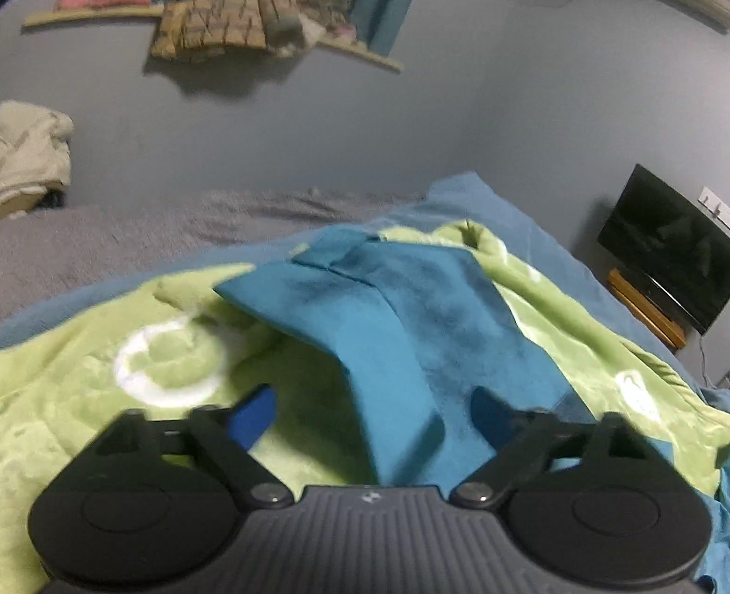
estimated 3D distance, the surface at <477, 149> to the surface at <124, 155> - 206 cm
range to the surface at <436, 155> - 212 cm
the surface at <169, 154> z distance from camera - 114 cm
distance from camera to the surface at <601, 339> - 42 cm
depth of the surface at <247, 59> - 109 cm
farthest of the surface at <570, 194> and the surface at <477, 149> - the surface at <477, 149>
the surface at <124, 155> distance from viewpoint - 101 cm
